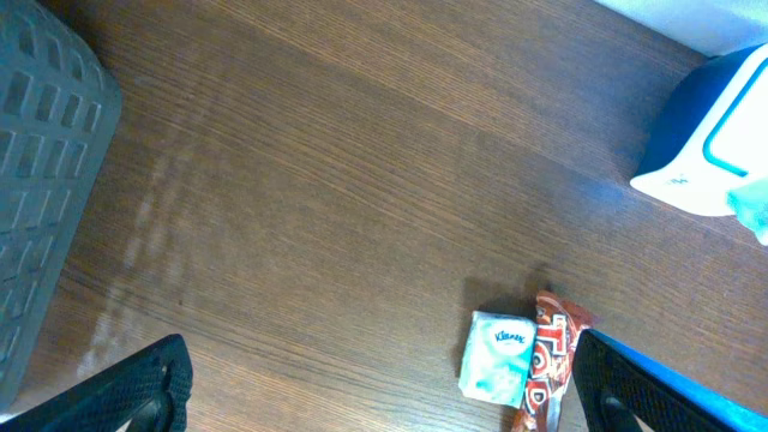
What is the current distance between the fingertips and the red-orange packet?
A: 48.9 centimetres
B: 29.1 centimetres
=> B: 29.1 centimetres
